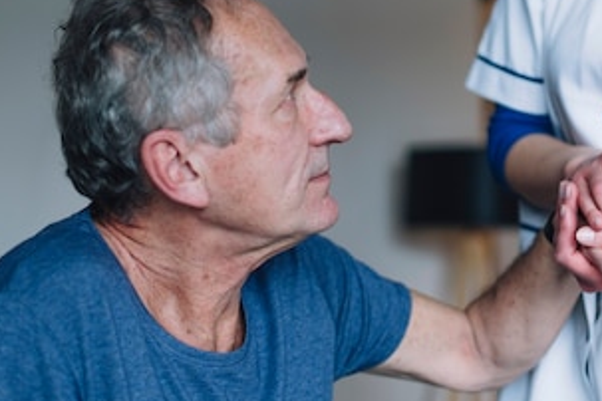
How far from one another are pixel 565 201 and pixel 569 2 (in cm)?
31

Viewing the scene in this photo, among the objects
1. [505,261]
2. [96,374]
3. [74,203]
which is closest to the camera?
[96,374]

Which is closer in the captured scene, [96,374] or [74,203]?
[96,374]

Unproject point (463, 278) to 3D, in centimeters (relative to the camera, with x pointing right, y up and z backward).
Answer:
(65, -31, -510)

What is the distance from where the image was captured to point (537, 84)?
5.01 ft

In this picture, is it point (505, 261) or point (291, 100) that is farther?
point (505, 261)

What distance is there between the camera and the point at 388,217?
16.9 ft

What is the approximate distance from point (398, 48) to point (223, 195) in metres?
3.98

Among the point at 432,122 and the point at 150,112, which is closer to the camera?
the point at 150,112

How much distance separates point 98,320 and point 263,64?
0.32m

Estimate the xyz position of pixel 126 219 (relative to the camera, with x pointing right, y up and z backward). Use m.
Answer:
(-0.19, -0.02, -1.37)

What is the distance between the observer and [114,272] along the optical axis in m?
1.29

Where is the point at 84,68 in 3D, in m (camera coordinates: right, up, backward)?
(-0.22, 0.13, -1.31)

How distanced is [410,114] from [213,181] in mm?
3946

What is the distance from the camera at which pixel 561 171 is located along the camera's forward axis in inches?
54.4

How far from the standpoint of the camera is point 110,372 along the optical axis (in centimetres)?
122

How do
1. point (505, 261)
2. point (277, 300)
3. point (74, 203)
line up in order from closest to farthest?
point (277, 300)
point (74, 203)
point (505, 261)

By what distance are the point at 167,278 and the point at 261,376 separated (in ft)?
0.47

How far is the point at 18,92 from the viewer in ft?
15.8

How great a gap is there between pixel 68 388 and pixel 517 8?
711mm

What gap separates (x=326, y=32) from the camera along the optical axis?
16.9 ft

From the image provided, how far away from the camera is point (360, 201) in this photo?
5.12m

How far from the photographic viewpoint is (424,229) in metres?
5.13
